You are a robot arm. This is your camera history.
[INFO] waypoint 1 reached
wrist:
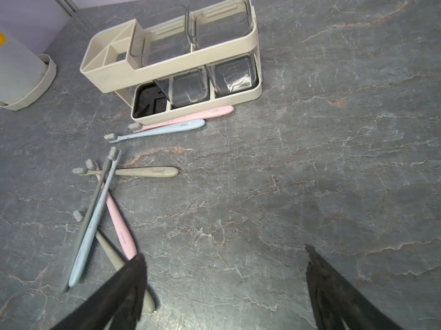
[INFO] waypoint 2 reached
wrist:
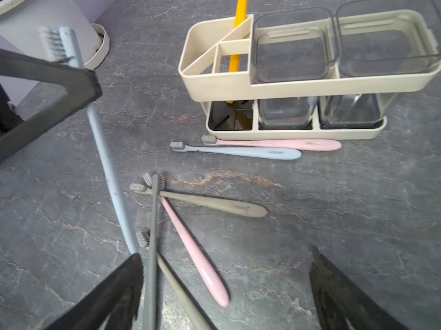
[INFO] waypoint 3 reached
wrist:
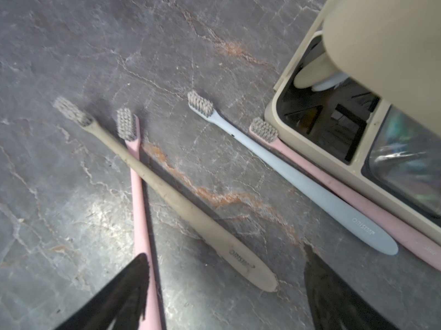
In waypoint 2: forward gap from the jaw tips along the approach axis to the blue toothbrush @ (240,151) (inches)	6.9
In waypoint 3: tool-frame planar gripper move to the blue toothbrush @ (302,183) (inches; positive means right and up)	[2.2, 0.5]
